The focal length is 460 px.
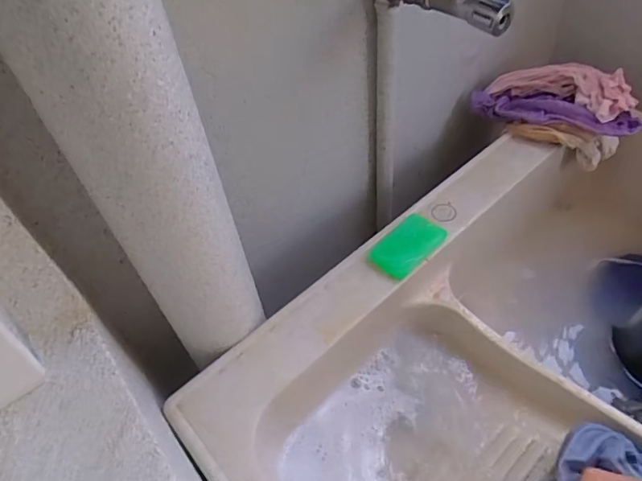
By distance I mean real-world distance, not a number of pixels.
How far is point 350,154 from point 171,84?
41.2cm

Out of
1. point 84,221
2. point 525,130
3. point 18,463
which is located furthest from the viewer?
point 525,130

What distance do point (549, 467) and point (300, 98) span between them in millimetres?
520

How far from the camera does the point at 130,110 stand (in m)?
0.310

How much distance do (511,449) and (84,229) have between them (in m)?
0.540

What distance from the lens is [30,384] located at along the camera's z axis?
365 mm

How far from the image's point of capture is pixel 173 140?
34.5 cm

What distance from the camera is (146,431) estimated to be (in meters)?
0.354

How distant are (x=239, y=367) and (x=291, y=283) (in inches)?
9.77

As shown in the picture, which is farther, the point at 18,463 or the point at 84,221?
the point at 84,221

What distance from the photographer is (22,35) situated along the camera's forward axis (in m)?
0.264

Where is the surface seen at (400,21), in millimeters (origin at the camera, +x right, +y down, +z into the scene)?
(97, -270, 562)

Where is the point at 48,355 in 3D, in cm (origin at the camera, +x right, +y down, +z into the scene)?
(-23.8, 10.0, 39.9)

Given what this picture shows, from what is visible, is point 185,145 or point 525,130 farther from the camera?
point 525,130

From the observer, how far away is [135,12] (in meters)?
0.282

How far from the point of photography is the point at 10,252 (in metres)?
0.363

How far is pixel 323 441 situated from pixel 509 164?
0.493m

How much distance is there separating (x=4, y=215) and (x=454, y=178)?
1.899ft

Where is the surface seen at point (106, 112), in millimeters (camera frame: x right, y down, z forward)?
(-142, -85, 303)

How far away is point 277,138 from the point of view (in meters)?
0.606

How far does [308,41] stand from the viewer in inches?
21.18

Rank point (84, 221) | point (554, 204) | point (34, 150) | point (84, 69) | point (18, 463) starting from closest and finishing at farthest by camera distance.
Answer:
point (84, 69) < point (18, 463) < point (34, 150) < point (84, 221) < point (554, 204)

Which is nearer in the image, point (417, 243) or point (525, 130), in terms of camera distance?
point (417, 243)
